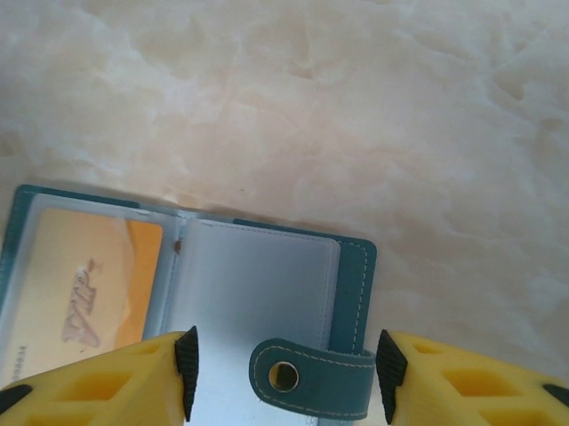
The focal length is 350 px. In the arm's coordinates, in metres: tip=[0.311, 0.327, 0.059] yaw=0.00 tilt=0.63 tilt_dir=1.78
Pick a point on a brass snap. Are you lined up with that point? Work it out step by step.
Brass snap: at (283, 373)
Where the gripper would land if lowered straight down: (301, 327)
Gap right in the image ≈ -0.005 m
Gap up in the image ≈ -0.013 m
Image right, in the arm's axes = (cos(yaw), sin(yaw)) = (cos(0.00), sin(0.00)) = (1.000, 0.000)
Image up, in the arm's axes = (-sin(yaw), cos(yaw)) = (0.000, 1.000)
Move = gap right × image right + gap up × image up = -0.005 × (1.000, 0.000) + (-0.013) × (0.000, 1.000) = (-0.005, -0.013) m
New position = tip + move = (0.311, 0.327) + (-0.005, -0.013) = (0.306, 0.314) m
Distance to move = √((-0.005)² + (-0.013)²) = 0.014 m
Lined up (within 0.02 m)? 0.014 < 0.02, so yes
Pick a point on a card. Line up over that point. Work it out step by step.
Card: at (87, 277)
Where the gripper would land if lowered straight down: (301, 327)
Gap right in the image ≈ -0.085 m
Gap up in the image ≈ 0.019 m
Image right, in the arm's axes = (cos(yaw), sin(yaw)) = (cos(0.00), sin(0.00)) = (1.000, 0.000)
Image up, in the arm's axes = (-sin(yaw), cos(yaw)) = (0.000, 1.000)
Move = gap right × image right + gap up × image up = -0.085 × (1.000, 0.000) + 0.019 × (0.000, 1.000) = (-0.085, 0.019) m
New position = tip + move = (0.311, 0.327) + (-0.085, 0.019) = (0.226, 0.346) m
Distance to move = √((-0.085)² + 0.019²) = 0.087 m
Lined up to begin with (within 0.02 m)? 0.087 ≥ 0.02, so no
